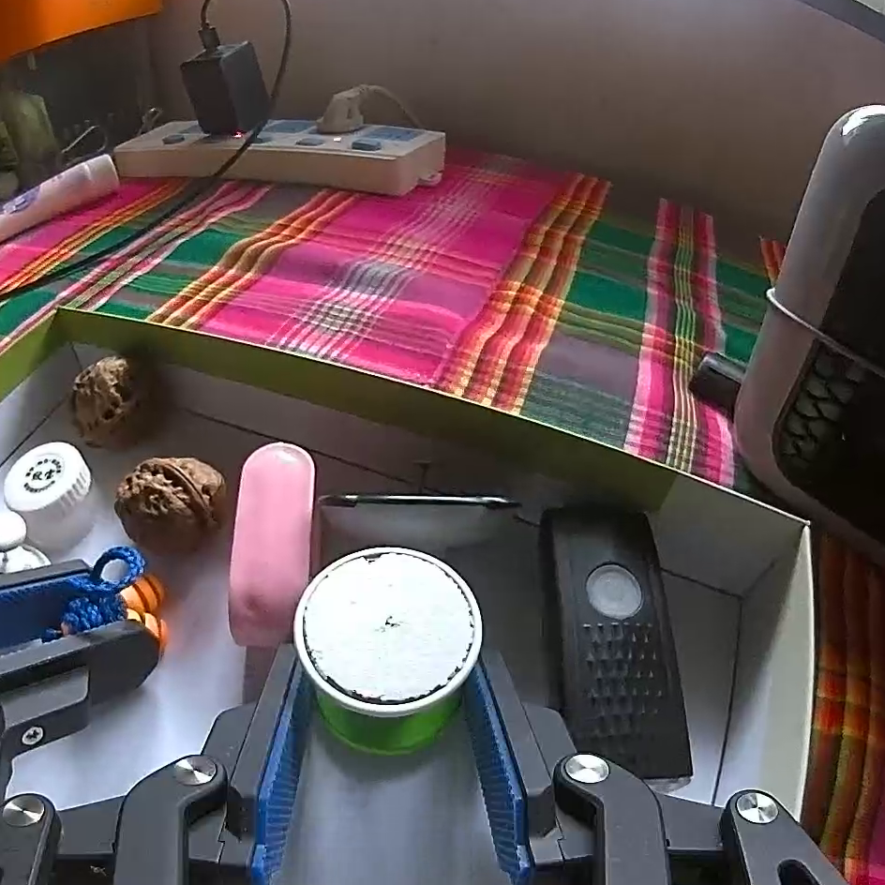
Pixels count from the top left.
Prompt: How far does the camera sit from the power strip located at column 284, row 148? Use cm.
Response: The power strip located at column 284, row 148 has a depth from the camera of 30.8 cm.

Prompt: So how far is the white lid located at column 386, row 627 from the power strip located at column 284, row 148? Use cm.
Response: Going straight from the white lid located at column 386, row 627 to the power strip located at column 284, row 148 covers 33.2 cm.

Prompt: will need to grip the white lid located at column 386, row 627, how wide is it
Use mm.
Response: The real-world width of the white lid located at column 386, row 627 is close to 33 mm.

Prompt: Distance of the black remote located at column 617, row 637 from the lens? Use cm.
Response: The depth of the black remote located at column 617, row 637 is 10.9 cm.

